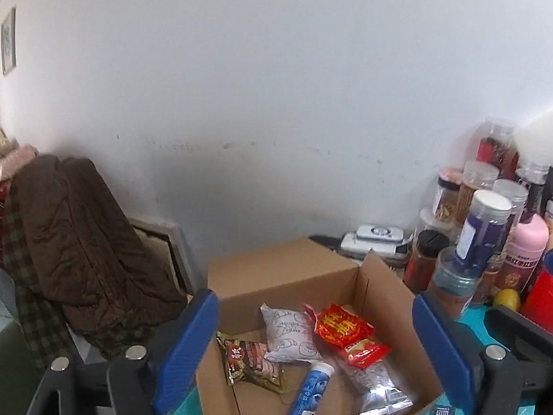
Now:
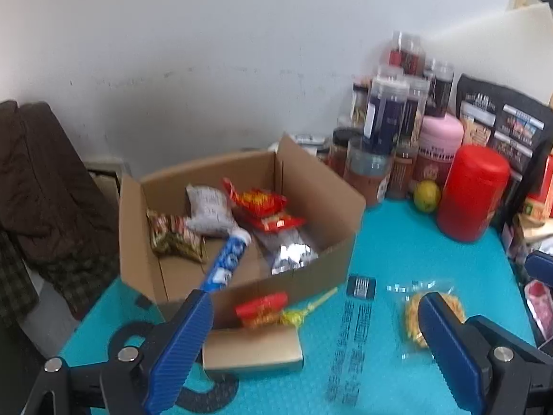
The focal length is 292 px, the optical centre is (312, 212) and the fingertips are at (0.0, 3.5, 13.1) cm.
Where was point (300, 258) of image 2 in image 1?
[387, 398]
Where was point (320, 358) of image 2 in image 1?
out of view
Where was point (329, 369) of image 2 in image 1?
out of view
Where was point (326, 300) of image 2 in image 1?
out of view
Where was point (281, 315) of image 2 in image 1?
out of view
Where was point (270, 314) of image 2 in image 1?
out of view
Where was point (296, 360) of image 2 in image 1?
out of view
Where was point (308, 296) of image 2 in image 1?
out of view
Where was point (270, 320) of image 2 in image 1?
out of view
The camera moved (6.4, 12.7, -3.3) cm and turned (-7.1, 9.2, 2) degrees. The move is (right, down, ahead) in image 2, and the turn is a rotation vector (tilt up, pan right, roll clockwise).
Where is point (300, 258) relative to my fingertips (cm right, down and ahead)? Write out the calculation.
Match in image 1: (387, 398)
Lens distortion: too large to triangulate
Estimated depth: about 35.8 cm
Right of the camera = (x - centre x) * depth / focal length = (300 - 312) * 35.8 / 292 = -1.5 cm
Down from the camera = (y - centre y) * depth / focal length = (258 - 212) * 35.8 / 292 = 5.6 cm
Offset = (right, down, depth) - fingertips = (-1.5, 5.6, 35.8) - (0.0, 3.5, 13.1) = (-1.5, 2.1, 22.7) cm
Between the fingers? no
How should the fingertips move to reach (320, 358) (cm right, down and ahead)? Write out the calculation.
Match in image 1: out of view, so can't triangulate
Estimated depth: about 29.2 cm
Right of the camera: about 0.9 cm
Down from the camera: about 16.0 cm
Offset = (right, down, depth) - fingertips = (0.9, 16.0, 29.2) - (0.0, 3.5, 13.1) = (0.9, 12.5, 16.1) cm
Between the fingers? no
